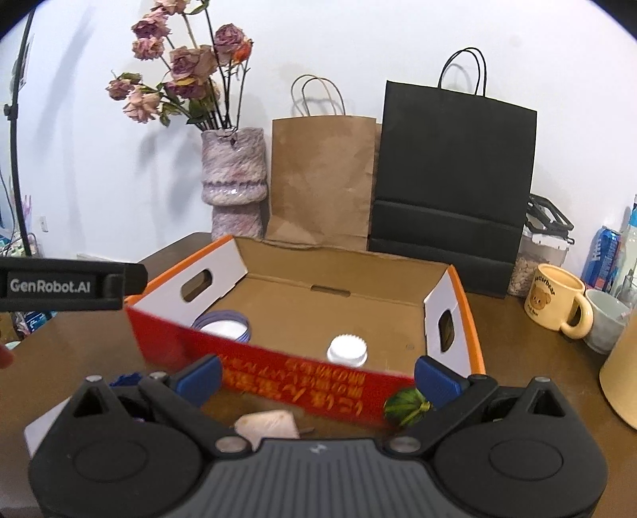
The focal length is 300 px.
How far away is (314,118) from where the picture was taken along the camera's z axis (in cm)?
47.9

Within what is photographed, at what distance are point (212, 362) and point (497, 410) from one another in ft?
0.366

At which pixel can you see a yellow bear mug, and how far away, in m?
(555, 301), 0.347 m

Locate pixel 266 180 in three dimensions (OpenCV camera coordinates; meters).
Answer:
(-0.110, -0.224, 0.582)

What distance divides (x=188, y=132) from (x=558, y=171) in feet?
2.760

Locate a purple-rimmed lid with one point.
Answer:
[224,328]

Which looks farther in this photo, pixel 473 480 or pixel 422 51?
pixel 422 51

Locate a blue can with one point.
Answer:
[599,261]

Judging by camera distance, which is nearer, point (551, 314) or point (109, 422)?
point (109, 422)

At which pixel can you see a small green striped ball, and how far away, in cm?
(406, 401), 20.5 cm

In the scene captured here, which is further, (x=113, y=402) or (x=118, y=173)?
(x=118, y=173)

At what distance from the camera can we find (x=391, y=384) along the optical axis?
0.654 ft

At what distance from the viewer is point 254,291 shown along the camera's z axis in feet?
1.419

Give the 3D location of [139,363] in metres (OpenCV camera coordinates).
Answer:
(-0.203, 0.085, 0.281)

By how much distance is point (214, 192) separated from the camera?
51.4cm

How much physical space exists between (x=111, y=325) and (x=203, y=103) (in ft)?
1.321

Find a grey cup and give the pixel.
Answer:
(607, 319)

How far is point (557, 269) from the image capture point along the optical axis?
393 millimetres

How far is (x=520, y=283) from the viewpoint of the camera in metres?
0.443

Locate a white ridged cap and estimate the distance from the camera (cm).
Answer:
[347, 349], 30.0 cm

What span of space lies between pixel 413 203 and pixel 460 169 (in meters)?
0.096

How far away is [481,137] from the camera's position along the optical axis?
1.188 feet

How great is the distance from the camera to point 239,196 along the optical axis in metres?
0.519
